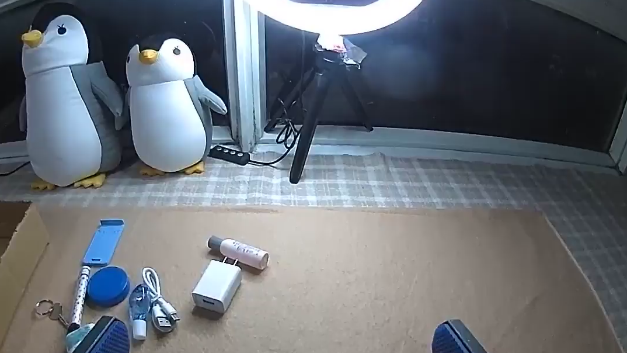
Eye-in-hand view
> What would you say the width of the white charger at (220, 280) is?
Around 1.5 inches.
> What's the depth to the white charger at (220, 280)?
Around 13.7 inches.
